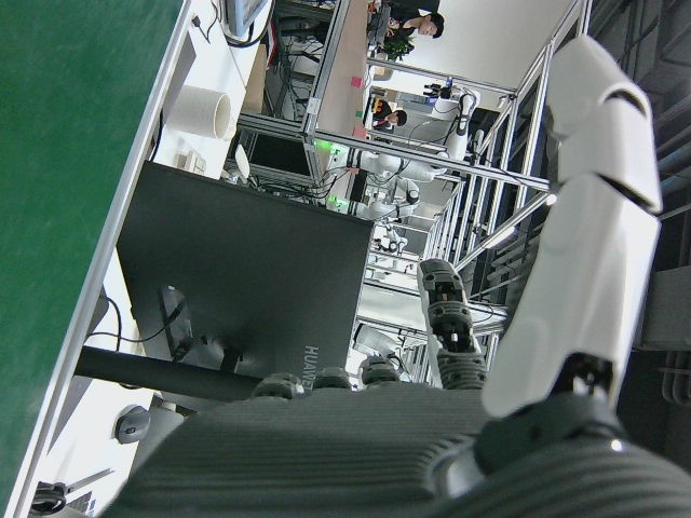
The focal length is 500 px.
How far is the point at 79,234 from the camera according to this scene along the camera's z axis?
238 mm

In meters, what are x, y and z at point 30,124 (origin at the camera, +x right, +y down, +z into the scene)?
(-0.122, -0.053, 0.192)

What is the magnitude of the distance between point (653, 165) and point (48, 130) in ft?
0.692

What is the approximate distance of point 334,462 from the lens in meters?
0.083

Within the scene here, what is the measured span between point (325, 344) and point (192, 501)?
58.5 cm

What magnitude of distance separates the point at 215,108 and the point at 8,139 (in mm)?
726

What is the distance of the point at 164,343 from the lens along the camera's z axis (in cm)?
76.1

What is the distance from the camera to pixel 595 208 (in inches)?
3.20

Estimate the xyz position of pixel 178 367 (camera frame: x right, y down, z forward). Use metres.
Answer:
(-0.220, 0.137, 0.655)

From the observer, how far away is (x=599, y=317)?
75 mm

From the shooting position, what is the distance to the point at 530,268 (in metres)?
0.095

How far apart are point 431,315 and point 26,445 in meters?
0.200

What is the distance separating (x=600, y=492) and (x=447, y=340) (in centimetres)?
12.8

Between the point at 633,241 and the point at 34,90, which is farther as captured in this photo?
the point at 34,90

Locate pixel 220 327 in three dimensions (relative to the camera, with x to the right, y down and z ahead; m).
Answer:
(-0.173, 0.089, 0.689)

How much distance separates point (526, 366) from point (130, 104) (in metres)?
0.244

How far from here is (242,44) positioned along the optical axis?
110.9 cm

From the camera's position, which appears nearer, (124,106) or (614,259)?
(614,259)

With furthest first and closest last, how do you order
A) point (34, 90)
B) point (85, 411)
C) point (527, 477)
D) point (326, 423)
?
point (85, 411) > point (34, 90) > point (326, 423) > point (527, 477)

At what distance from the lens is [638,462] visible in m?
0.064

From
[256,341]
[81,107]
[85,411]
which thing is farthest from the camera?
[85,411]

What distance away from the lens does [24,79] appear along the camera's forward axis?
0.598 ft
